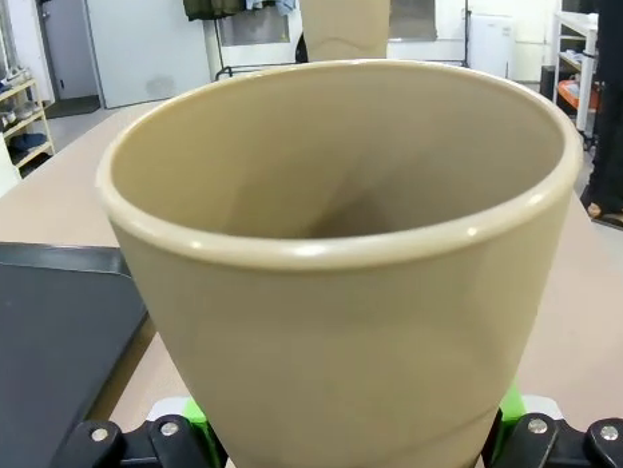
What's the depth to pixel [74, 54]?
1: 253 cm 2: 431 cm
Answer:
2
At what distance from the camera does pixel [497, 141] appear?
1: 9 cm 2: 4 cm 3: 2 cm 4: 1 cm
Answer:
1
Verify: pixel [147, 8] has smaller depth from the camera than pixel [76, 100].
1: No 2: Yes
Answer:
2
